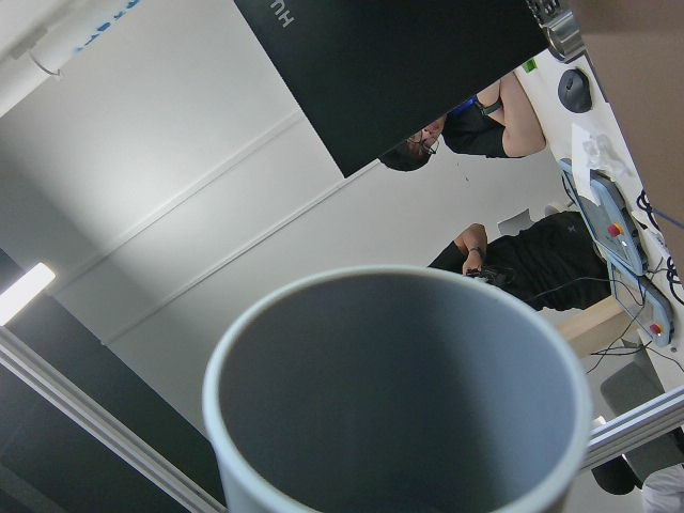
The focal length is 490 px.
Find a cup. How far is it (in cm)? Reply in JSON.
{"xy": [398, 389], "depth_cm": 15.2}
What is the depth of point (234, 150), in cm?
267.3
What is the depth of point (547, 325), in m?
0.12
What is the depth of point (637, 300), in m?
1.34
